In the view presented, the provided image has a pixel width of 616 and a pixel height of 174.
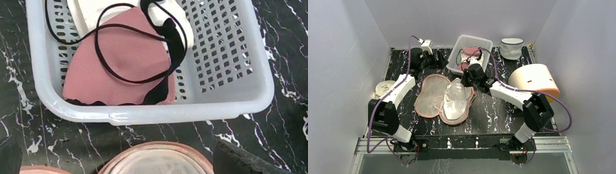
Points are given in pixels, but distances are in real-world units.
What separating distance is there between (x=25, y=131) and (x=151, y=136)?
0.15 meters

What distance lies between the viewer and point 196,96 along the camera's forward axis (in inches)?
17.56

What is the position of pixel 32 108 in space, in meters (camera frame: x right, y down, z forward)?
(-0.134, 0.024, 0.346)

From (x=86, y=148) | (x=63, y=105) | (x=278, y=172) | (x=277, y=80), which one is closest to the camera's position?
(x=278, y=172)

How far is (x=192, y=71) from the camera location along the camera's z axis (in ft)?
1.49

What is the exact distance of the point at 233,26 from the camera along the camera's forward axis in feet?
1.36

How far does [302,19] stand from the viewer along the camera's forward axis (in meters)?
0.64

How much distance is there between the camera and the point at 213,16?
0.44 meters

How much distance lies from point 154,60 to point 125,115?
0.409ft

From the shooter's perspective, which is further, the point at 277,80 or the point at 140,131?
the point at 277,80

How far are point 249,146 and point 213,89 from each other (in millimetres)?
108

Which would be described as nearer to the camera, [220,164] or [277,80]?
[220,164]

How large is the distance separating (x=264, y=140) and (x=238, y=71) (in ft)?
0.47

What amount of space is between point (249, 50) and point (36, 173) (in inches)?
10.77

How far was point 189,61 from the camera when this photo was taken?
1.509 ft

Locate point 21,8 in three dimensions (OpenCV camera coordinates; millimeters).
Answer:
(-161, -95, 383)

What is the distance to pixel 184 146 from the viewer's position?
0.38 meters

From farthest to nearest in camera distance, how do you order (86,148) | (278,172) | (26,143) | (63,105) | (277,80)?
(277,80)
(86,148)
(26,143)
(63,105)
(278,172)

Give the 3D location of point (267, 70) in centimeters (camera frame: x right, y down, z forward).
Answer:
(12.7, -1.8, 38.1)

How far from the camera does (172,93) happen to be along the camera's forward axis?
360 millimetres

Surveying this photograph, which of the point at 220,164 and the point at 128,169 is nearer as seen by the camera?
the point at 220,164

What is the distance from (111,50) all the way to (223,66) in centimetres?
14.3

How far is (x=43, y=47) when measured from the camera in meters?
0.26
